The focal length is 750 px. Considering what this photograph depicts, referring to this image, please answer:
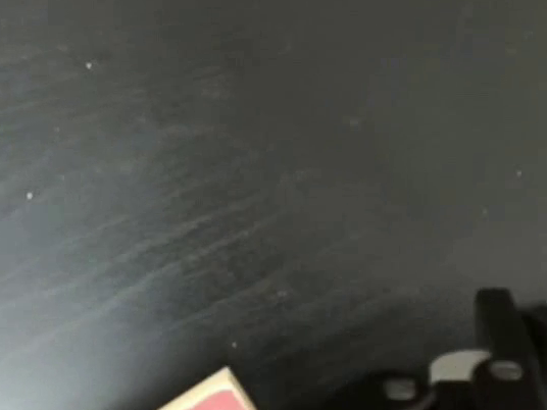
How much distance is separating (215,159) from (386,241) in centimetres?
5.3

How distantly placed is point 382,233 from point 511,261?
0.135 ft

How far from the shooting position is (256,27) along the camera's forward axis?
21.5 cm

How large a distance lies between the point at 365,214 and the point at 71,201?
7.9cm

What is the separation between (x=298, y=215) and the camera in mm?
211

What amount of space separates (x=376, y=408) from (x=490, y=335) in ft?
0.139

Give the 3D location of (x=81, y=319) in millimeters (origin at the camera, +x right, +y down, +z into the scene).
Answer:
(-49, 30, 202)

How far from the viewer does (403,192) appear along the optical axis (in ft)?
0.706

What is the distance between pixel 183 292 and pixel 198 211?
0.073 feet

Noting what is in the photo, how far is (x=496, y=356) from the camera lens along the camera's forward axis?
132mm

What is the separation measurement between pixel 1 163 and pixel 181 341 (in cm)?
6.4

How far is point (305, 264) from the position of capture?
0.210 meters

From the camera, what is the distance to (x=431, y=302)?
0.213 m

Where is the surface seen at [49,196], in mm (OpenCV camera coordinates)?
(-57, -2, 205)

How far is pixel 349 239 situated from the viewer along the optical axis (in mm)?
212

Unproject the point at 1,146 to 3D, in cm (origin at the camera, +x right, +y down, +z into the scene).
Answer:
(-6.8, -1.4, 20.5)

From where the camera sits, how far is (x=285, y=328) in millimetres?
208

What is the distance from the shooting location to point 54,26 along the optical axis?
209mm
